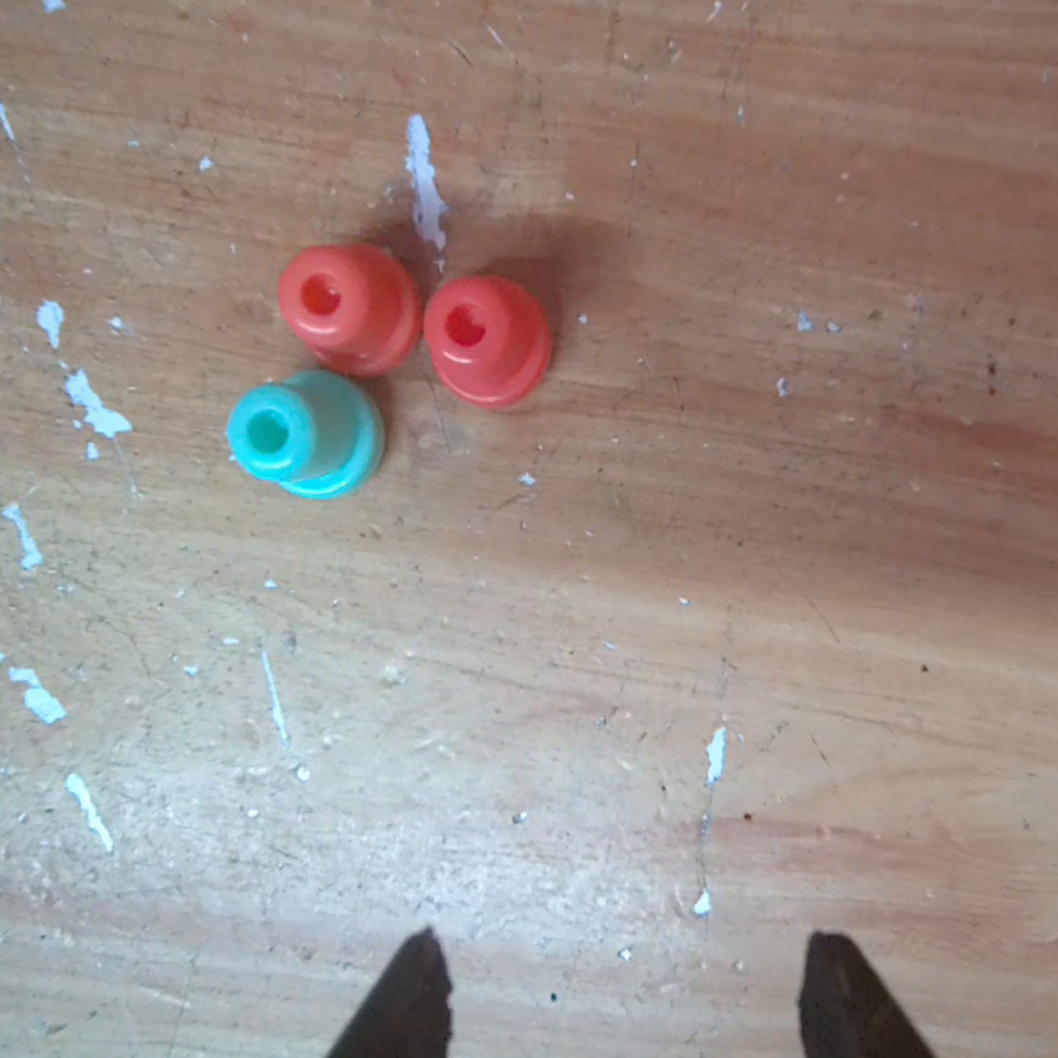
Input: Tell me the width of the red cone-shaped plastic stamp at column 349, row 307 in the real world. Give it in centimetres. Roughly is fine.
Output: about 3 cm
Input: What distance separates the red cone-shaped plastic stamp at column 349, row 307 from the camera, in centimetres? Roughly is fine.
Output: about 16 cm
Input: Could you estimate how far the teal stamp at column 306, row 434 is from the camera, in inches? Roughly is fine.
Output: about 6 in
